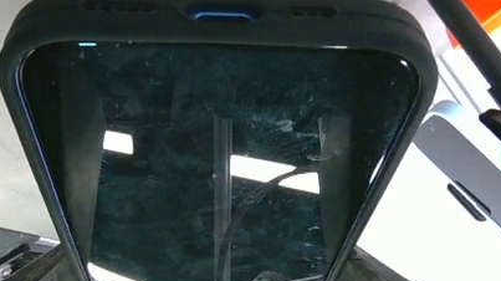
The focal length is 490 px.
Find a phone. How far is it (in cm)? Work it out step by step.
Pixel: (215, 139)
Opposite edges: (32, 169), (389, 179)
Size in pixels = √((389 - 32)² + (179 - 169)²) = 357 px
Real size ≈ 7.3 cm
Distance from the camera = focal length · real size / size in pixels = 490 · 7.3 / 357 = 10.0 cm
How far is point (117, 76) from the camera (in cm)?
8.0
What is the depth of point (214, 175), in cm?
10.2
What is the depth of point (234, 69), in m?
0.079
